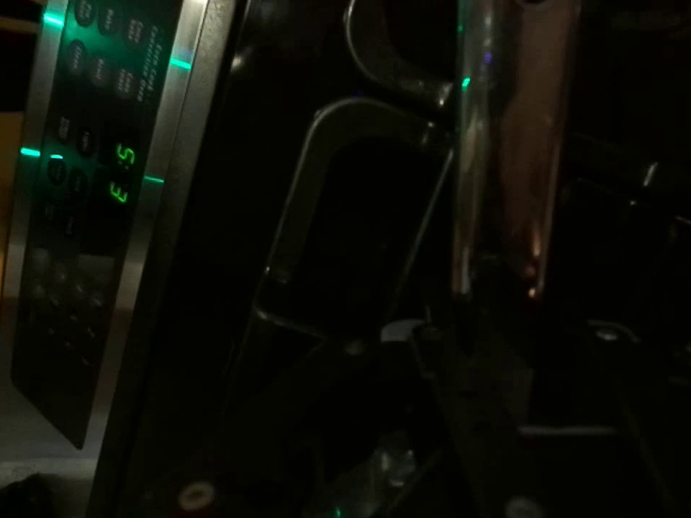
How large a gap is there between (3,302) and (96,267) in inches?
3.87

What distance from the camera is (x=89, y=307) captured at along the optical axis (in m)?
0.33

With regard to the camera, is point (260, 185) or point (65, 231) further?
point (65, 231)

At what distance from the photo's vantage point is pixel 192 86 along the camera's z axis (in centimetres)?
27.0

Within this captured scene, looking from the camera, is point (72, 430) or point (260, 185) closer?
point (260, 185)

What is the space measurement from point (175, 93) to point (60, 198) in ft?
0.36

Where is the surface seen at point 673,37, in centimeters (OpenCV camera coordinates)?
(13.5, -9.1, 20.7)

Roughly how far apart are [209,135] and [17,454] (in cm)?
27.3

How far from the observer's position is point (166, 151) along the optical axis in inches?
11.15

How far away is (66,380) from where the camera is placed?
1.131 feet

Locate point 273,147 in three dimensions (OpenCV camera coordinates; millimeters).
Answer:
(-35, -55, 265)

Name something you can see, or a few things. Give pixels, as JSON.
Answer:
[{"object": "shiny handle", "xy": [536, 137]}]

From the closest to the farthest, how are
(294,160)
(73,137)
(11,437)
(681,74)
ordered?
(681,74)
(294,160)
(73,137)
(11,437)

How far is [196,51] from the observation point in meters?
0.27

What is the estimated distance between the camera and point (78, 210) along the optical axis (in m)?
0.32

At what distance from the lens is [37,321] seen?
0.35 meters

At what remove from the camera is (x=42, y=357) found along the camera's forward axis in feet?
1.16

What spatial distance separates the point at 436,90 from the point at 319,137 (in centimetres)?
5.7
